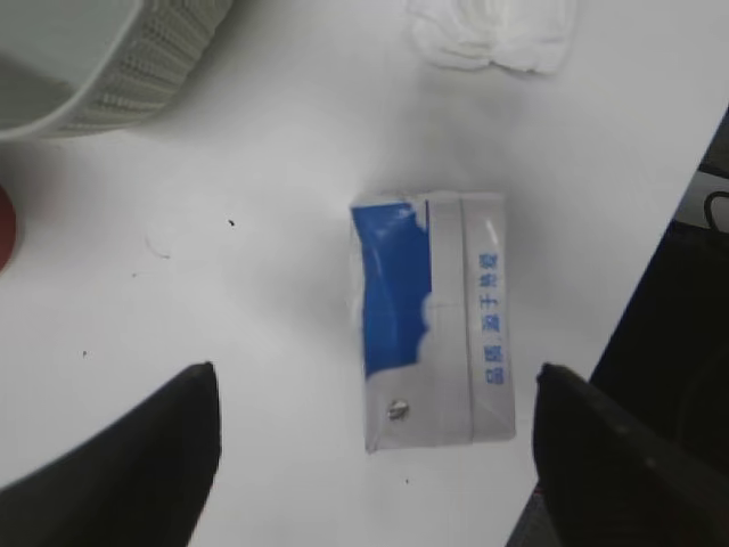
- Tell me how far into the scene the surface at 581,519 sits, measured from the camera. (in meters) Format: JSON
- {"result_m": 0.097}
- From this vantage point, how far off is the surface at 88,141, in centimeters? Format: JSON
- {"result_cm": 23.3}
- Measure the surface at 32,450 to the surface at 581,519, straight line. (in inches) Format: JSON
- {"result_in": 9.3}
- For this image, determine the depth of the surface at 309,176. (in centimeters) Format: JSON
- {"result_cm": 24.0}
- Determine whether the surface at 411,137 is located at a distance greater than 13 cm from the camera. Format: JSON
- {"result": true}
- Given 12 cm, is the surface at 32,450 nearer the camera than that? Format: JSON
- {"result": false}
